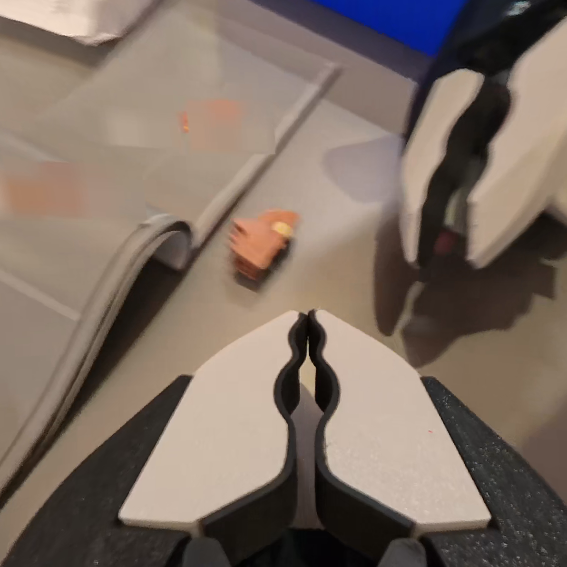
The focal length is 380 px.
Report the depth value at the grey table at (x=545, y=310). Round it. Spell it out. Twenty centimetres.
Report the depth value at point (x=519, y=441). Round it. Spell it out. Sixteen centimetres.
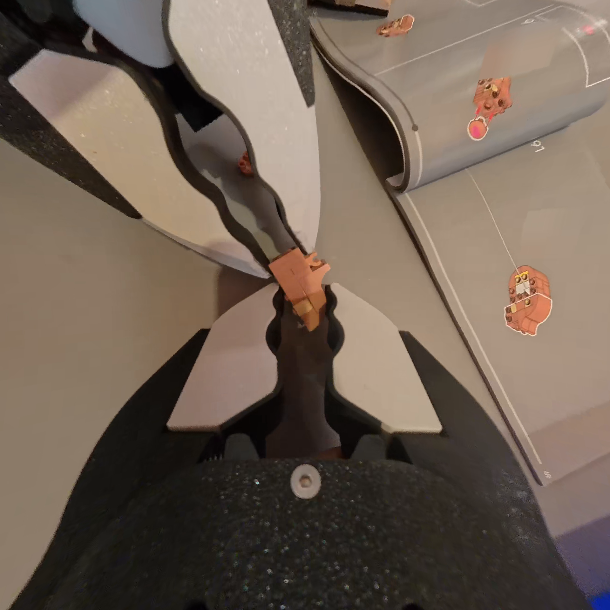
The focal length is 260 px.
Report the depth value at the open instruction booklet at (x=495, y=231). Round it. Spell it out. Sixteen centimetres.
Report the depth value at point (x=505, y=532). Round it. Spell it out. Five centimetres.
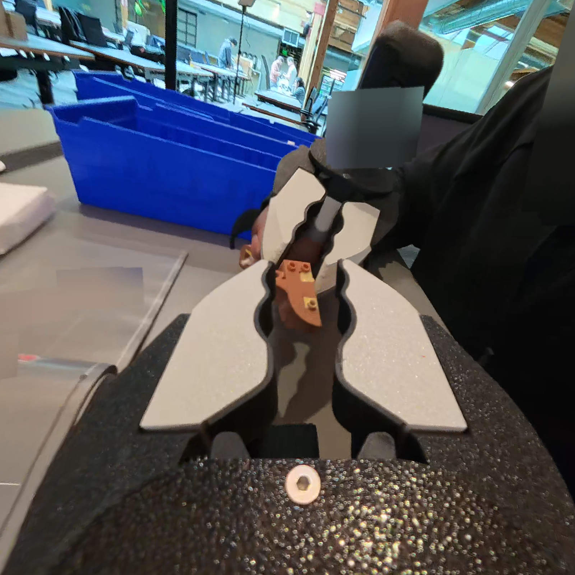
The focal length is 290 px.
Report the depth value at the assembly at (x=298, y=297). Round it. Spell it out. Fifteen centimetres.
Report the depth value at point (x=87, y=122). Round it. Spell it out. Thirty-one centimetres.
